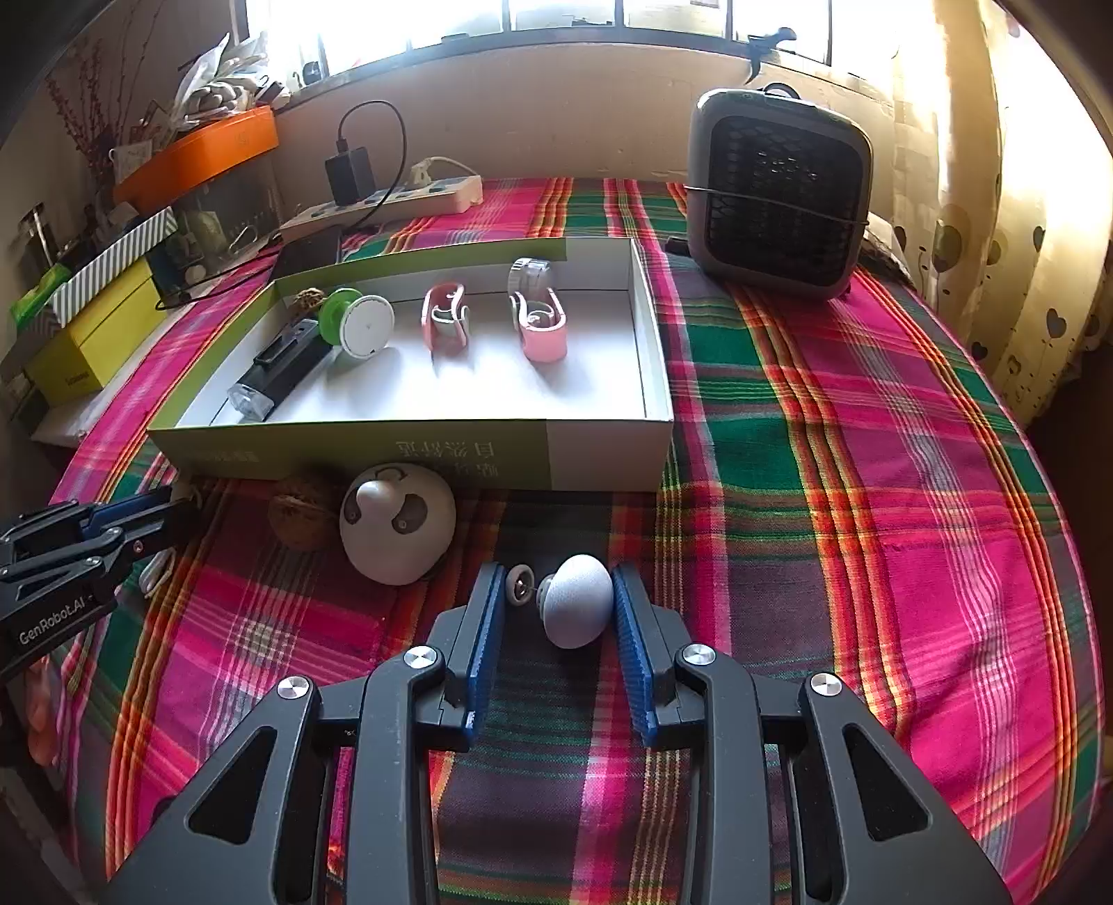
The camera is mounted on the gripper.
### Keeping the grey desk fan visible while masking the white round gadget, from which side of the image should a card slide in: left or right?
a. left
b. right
a.

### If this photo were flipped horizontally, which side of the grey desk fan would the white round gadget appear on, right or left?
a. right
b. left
a.

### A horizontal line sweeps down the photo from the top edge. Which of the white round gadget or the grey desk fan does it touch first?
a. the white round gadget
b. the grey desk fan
b.

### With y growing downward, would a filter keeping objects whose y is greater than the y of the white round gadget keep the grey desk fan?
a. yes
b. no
b.

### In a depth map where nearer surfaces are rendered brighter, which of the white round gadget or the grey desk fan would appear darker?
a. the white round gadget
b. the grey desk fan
b.

